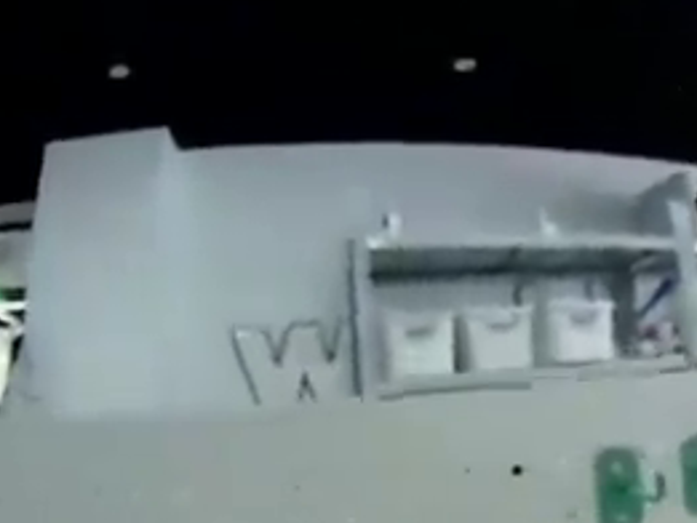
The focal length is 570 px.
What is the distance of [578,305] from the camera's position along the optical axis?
2.15 metres

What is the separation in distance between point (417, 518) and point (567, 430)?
3.28 inches

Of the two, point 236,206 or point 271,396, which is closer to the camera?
point 271,396

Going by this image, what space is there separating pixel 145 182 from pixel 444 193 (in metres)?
1.57

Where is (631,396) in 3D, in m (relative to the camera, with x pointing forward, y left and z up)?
(0.250, -0.139, -0.066)

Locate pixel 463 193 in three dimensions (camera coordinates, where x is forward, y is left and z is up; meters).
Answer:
(2.980, -0.599, 0.365)

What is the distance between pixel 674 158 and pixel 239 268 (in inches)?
103.76

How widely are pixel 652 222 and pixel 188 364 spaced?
100.16 inches

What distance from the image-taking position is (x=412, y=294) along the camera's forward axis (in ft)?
9.05

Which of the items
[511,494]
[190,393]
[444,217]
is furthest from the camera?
[444,217]

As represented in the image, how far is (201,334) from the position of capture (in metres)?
2.76

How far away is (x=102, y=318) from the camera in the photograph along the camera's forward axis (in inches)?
100.28

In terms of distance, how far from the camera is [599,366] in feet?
6.91

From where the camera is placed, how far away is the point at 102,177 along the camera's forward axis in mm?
2751

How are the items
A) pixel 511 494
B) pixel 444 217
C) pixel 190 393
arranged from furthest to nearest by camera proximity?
pixel 444 217
pixel 190 393
pixel 511 494

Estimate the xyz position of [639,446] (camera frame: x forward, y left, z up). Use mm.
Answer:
(243, -141, -92)

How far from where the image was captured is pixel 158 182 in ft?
9.08

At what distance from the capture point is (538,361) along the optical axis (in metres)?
2.15

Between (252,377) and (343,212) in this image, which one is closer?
(252,377)

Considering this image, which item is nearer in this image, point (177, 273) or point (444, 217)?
point (177, 273)

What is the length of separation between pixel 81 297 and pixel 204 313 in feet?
2.12

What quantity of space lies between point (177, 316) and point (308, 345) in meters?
0.67

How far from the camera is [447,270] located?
8.708 feet
